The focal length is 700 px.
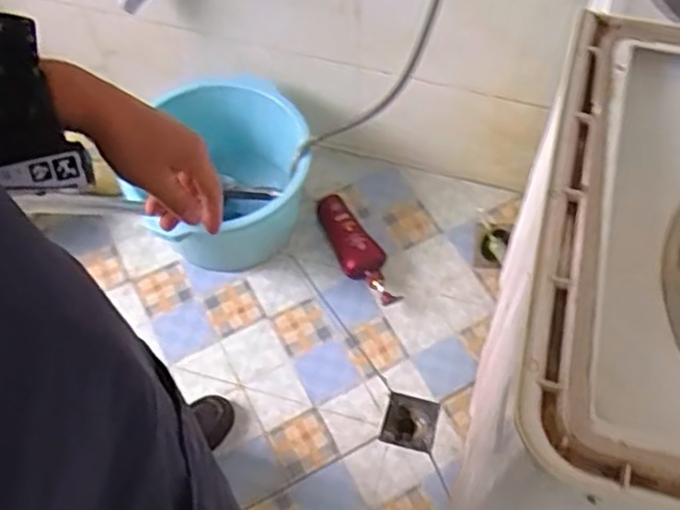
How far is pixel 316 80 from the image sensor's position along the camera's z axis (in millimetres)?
1449

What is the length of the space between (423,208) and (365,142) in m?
0.21

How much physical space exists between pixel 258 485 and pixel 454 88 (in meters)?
0.83

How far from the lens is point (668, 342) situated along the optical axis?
1.457 ft

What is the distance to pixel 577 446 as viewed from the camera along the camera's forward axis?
0.39m

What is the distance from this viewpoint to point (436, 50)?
4.246ft

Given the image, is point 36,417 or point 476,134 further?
point 476,134

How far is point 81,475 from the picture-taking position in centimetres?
25.4

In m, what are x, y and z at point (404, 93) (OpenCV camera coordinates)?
(0.131, -0.329, 1.413)

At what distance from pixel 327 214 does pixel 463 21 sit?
0.49 m

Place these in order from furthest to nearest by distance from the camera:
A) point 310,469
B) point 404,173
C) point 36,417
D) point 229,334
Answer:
1. point 404,173
2. point 229,334
3. point 310,469
4. point 36,417

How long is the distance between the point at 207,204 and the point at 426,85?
912 mm

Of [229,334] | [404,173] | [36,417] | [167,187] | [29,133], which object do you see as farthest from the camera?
[404,173]

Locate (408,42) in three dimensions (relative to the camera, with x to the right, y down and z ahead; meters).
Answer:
(0.128, -0.399, 1.305)

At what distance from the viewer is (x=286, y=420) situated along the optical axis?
1.30 m

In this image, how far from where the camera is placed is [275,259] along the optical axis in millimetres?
1477

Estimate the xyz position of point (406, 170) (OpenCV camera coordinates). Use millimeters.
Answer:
(153, -194, 1600)

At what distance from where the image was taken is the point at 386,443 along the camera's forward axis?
127.9cm

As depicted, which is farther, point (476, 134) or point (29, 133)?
point (476, 134)

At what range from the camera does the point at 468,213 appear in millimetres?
1573

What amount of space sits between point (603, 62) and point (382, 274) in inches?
35.04

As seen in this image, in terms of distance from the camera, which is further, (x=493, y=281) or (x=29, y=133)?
(x=493, y=281)

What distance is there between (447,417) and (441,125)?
600 mm
